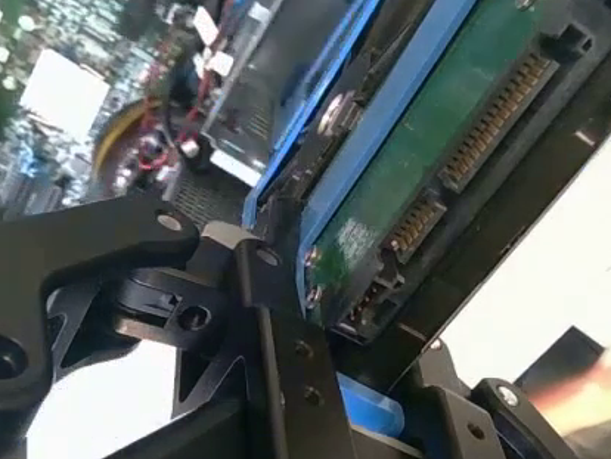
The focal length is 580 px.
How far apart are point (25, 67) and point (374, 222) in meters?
0.357

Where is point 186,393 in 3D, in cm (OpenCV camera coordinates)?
(-2.1, 2.9, 10.1)

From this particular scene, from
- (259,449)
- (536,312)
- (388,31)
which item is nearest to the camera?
(259,449)

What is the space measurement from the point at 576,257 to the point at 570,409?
304mm

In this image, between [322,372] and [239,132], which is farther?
[239,132]

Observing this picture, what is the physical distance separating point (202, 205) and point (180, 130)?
0.158 ft

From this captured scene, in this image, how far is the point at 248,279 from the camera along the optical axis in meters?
0.100

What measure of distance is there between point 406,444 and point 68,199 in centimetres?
39.1

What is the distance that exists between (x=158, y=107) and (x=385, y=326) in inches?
10.98

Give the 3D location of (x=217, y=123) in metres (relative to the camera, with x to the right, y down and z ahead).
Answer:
(-0.042, -0.050, 0.281)

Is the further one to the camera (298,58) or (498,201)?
(298,58)

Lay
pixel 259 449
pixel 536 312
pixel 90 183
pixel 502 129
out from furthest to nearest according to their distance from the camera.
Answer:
pixel 536 312 → pixel 90 183 → pixel 502 129 → pixel 259 449

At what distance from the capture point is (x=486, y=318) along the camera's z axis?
0.519 metres

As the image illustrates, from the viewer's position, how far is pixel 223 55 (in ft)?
1.109

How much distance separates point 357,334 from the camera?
107mm

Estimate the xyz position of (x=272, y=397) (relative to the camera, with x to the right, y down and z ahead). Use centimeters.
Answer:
(-0.4, 2.2, 7.5)

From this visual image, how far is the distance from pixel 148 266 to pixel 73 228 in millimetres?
13

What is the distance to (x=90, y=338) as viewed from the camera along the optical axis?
0.094 meters

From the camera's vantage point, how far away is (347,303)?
107 millimetres

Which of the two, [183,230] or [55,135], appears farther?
[55,135]

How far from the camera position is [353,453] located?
0.238 feet

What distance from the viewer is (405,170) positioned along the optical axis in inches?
4.24

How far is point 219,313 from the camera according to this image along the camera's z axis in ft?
0.342
